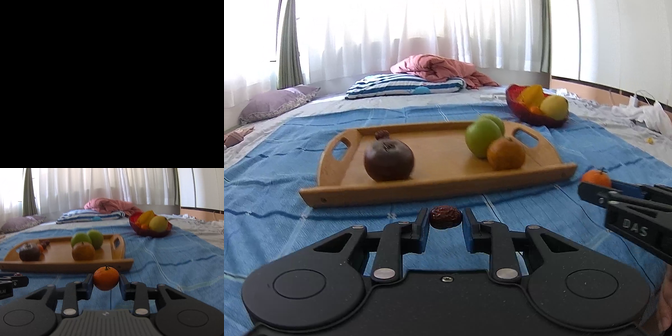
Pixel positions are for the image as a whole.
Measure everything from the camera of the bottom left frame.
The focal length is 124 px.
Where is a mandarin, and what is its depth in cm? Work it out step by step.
Location: (106, 278)
Edge pixels: (97, 288), (114, 268)
Size in pixels = √((114 − 97)² + (288 − 268)²) = 26 px
True size ≈ 2.7 cm
Distance from the camera = focal length × true size ÷ size in pixels = 124 × 2.7 ÷ 26 = 12.9 cm
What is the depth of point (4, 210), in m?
1.107
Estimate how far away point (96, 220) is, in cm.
116.7
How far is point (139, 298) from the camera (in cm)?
7.1
